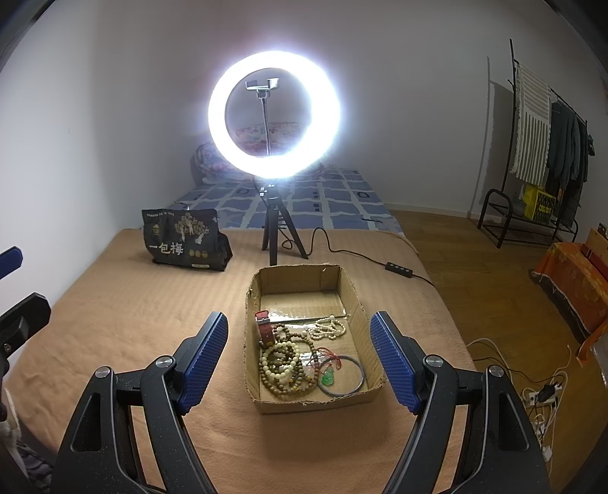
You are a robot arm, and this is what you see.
Out of the spot at pixel (370, 157) and the spot at pixel (108, 316), which is closer in?
Options: the spot at pixel (370, 157) | the spot at pixel (108, 316)
-> the spot at pixel (108, 316)
Guess how far the spot at pixel (269, 350) is from the lens.
Options: 21.8 cm | 14.5 cm | 32.7 cm | 49.0 cm
-> 32.7 cm
What's the range from the camera to the spot at pixel (303, 209)?
Options: 90.1 cm | 50.1 cm
-> 90.1 cm
Is the spot at pixel (444, 326) or is the spot at pixel (249, 405) the farther one from the camera?
Options: the spot at pixel (444, 326) | the spot at pixel (249, 405)
-> the spot at pixel (444, 326)
From this vantage point, how far off is the spot at pixel (285, 395)?
Options: 121.0 cm | 27.4 cm | 57.6 cm
-> 27.4 cm
Next, the distance between the spot at pixel (249, 405) and the spot at pixel (303, 209).
Options: 74.2 cm | 104.1 cm
-> 74.2 cm
Any idea how far the spot at pixel (269, 350) is from the spot at pixel (444, 326)?
Options: 23.2 cm | 16.2 cm | 48.0 cm | 33.4 cm
-> 33.4 cm
